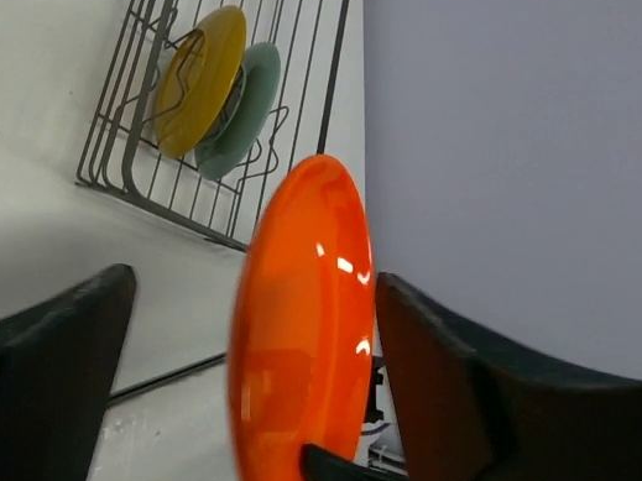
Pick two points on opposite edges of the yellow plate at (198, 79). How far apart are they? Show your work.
Real size ≈ 14.1 cm
Edge pixels: (164, 153), (233, 7)
Size in the image = √((233 − 164)² + (153 − 7)²) = 161 px
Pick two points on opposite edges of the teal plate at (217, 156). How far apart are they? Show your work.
Real size ≈ 14.1 cm
Edge pixels: (208, 178), (275, 47)
Size in the image = √((275 − 208)² + (178 − 47)²) = 147 px
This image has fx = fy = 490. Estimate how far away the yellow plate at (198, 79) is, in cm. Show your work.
Depth = focal length × real size / size in the image = 490 × 14.1 / 161 = 42.9 cm
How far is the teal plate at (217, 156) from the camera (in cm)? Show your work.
Depth = focal length × real size / size in the image = 490 × 14.1 / 147 = 47.0 cm
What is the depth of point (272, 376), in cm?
19.0
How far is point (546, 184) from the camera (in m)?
0.766
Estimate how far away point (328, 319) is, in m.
0.234
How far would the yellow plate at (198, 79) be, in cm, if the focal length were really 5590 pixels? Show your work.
Depth = focal length × real size / size in the image = 5590 × 14.1 / 161 = 489.6 cm
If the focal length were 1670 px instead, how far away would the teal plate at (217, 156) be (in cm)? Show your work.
Depth = focal length × real size / size in the image = 1670 × 14.1 / 147 = 160.2 cm
